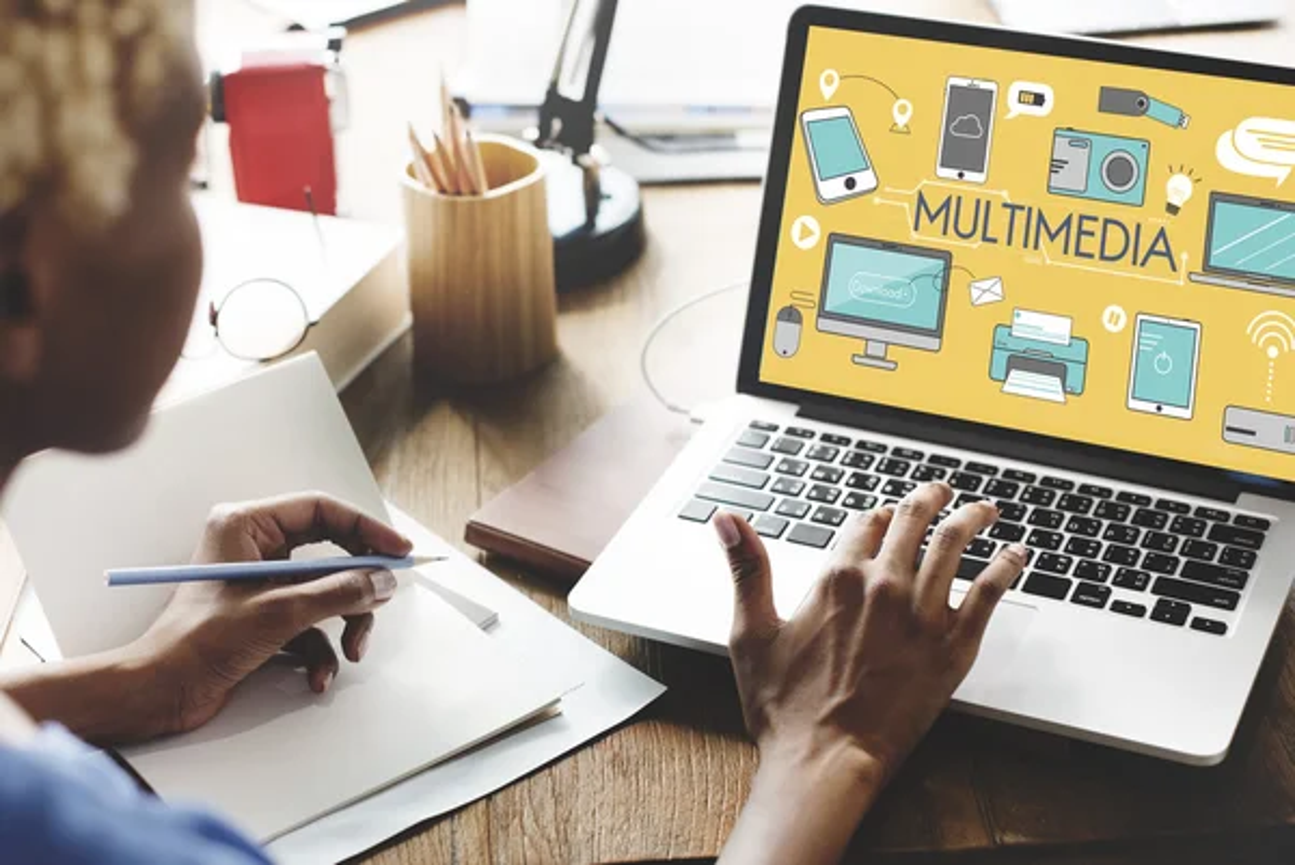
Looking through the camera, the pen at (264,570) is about 104.1 cm away.
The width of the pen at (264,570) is 0.8 cm.
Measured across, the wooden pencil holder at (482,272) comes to 7.7 cm.
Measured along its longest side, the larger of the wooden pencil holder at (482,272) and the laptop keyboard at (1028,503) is the laptop keyboard.
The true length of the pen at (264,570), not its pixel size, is 15.1 cm.
